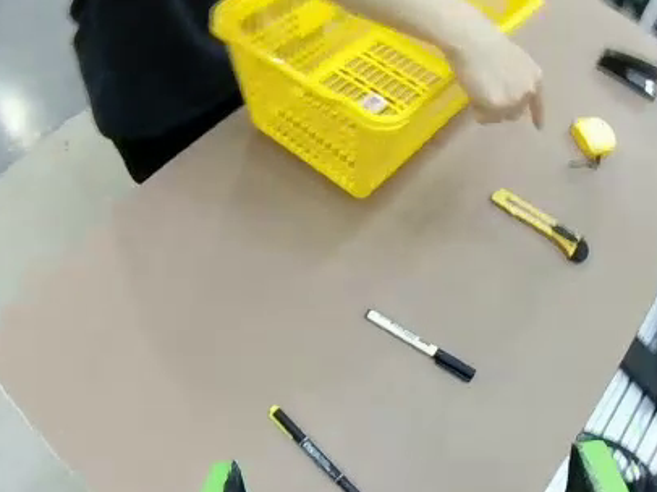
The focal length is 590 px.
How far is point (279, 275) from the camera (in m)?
0.660
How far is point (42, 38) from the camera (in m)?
2.051
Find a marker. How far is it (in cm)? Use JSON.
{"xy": [419, 345], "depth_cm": 63.8}
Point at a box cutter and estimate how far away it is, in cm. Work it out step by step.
Position in the image: (541, 225)
Edge pixels: (498, 191), (586, 257)
Apparent span = sqrt((586 - 498)^2 + (257 - 191)^2) = 110 px
Actual span ≈ 14.3 cm
Depth = focal length * actual span / apparent span = 590 * 14.3 / 110 = 76.7 cm
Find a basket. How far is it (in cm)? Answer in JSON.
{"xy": [347, 75], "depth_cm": 80.6}
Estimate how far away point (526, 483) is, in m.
0.585
